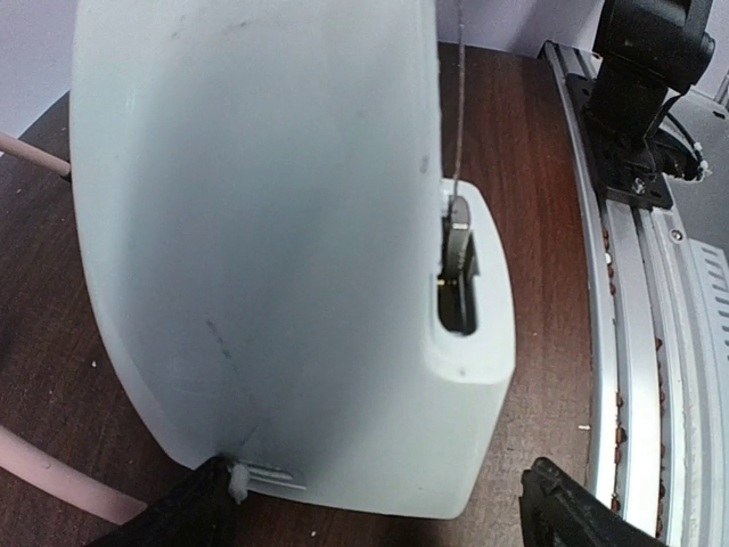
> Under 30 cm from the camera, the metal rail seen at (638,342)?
yes
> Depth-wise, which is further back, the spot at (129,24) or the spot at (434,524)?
the spot at (434,524)
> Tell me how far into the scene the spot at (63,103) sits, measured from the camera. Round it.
41 cm
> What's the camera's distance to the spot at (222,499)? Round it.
9 cm
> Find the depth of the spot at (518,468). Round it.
15 cm
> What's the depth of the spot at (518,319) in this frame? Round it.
19 cm
